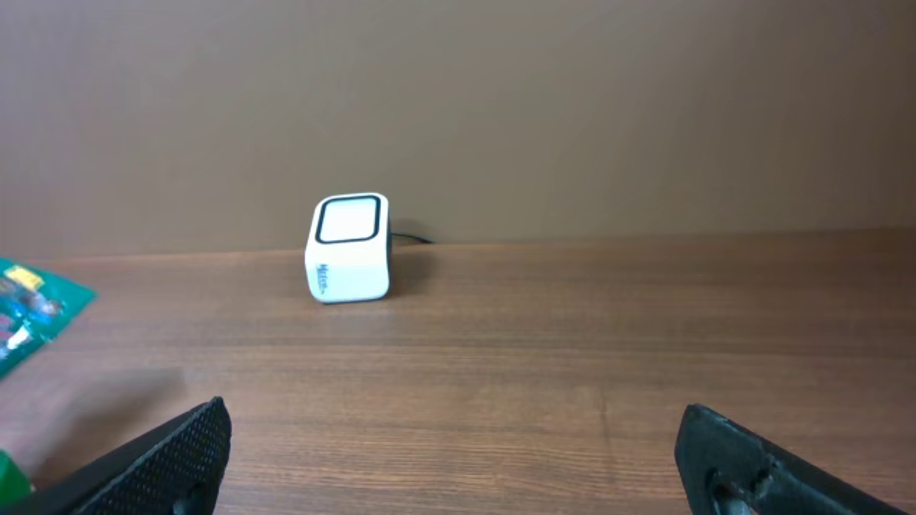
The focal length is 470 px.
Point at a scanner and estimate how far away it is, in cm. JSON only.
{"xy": [351, 249], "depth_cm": 50.3}
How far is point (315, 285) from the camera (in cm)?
50.9
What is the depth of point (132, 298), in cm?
57.2
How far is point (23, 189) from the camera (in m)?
0.670
